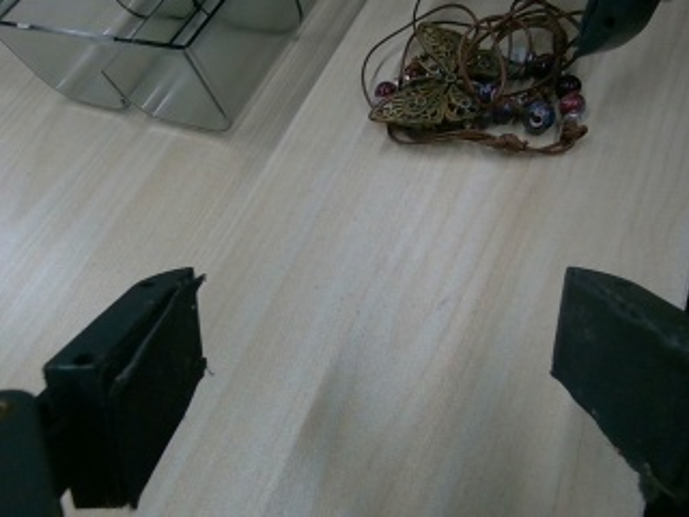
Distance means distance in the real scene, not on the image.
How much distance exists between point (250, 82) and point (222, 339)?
0.108 m

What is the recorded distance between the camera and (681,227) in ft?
0.423

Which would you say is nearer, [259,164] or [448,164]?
[448,164]

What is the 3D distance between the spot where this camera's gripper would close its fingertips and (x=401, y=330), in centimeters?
2.8

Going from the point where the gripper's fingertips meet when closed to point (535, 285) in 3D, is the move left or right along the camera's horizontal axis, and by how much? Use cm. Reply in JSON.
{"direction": "right", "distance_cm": 4.5}

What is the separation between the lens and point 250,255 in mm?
160

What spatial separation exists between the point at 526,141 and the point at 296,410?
11.3cm

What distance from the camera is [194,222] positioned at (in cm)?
17.4

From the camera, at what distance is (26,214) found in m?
0.199

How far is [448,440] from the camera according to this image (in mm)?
119

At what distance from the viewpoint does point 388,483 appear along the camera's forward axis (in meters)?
0.118

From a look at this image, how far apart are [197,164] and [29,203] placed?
0.081 m

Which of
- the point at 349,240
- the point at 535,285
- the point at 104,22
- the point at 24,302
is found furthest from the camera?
the point at 104,22

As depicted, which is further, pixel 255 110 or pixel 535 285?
pixel 255 110

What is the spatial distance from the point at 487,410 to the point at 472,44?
12.4 cm

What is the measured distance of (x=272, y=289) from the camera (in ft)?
0.498

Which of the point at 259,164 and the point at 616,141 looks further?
the point at 259,164

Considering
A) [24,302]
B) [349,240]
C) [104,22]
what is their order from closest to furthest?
[349,240]
[24,302]
[104,22]

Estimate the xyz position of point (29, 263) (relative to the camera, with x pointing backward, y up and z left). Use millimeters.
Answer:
(-184, -2, 127)

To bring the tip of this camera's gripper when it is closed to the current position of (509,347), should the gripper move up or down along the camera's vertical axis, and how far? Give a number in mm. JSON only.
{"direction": "down", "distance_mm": 18}

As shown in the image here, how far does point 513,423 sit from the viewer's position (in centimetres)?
11.7

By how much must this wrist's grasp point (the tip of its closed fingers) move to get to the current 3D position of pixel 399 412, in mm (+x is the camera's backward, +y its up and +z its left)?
(-12, -35, -6)

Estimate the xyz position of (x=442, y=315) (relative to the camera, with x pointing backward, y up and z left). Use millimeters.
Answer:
(-134, -16, -28)

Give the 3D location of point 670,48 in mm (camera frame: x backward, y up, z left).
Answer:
(-158, 71, -110)

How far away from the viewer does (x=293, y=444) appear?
12.7cm
